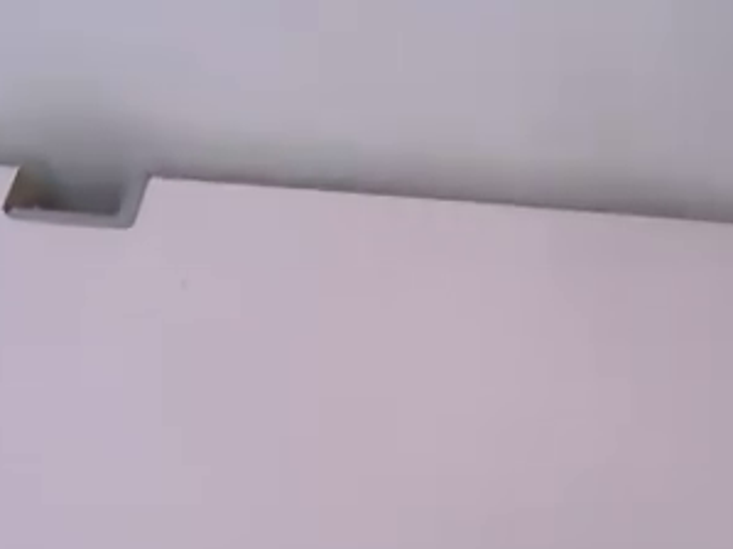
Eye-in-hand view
Input: What's the distance from my viewpoint to the spot at pixel 23,488? In cm, please.
Output: 38.9 centimeters.
Input: What's the distance from my viewpoint to the spot at pixel 643,138? In cm, please.
Output: 44.0 centimeters.
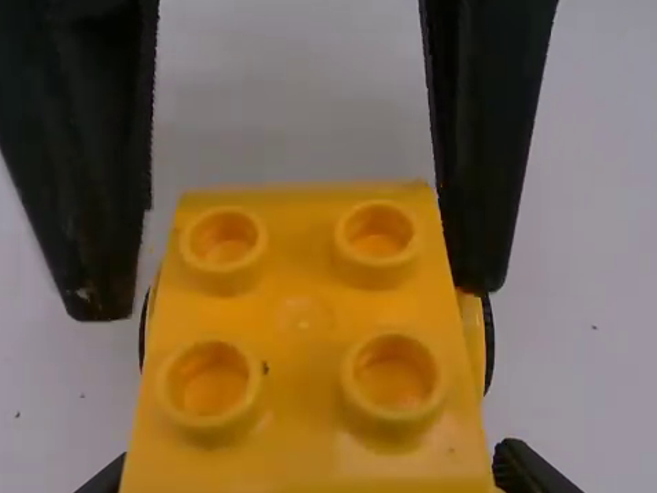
Input: What's the distance from my viewpoint to the spot at pixel 606,48? In cm, please.
Output: 18.7 centimeters.
Input: What's the distance from my viewpoint to the spot at pixel 637,141? In cm, please.
Output: 15.8 centimeters.
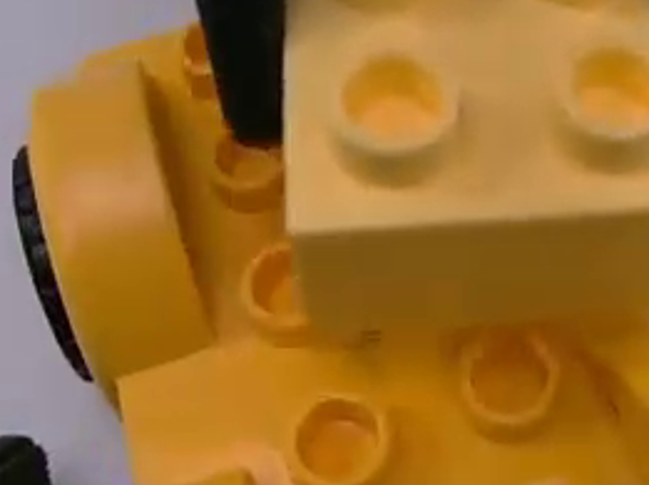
Input: What's the distance from my viewpoint to the spot at pixel 85,185? In cm, please.
Output: 9.6 centimeters.
Input: What's the distance from my viewpoint to the spot at pixel 560,36? In cm, please.
Output: 7.7 centimeters.
